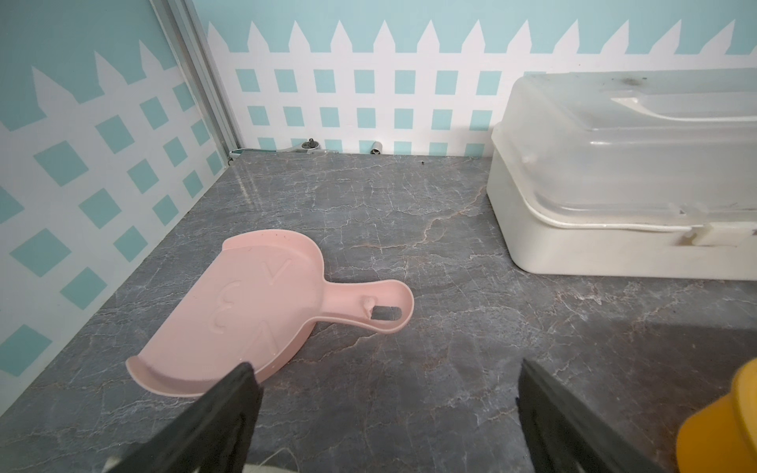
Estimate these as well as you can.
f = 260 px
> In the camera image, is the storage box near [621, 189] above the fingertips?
Yes.
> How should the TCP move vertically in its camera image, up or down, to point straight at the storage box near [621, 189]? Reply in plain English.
Move up in the image.
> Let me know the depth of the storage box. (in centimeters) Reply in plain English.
That's 18.5 centimeters.
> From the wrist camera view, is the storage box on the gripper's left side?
no
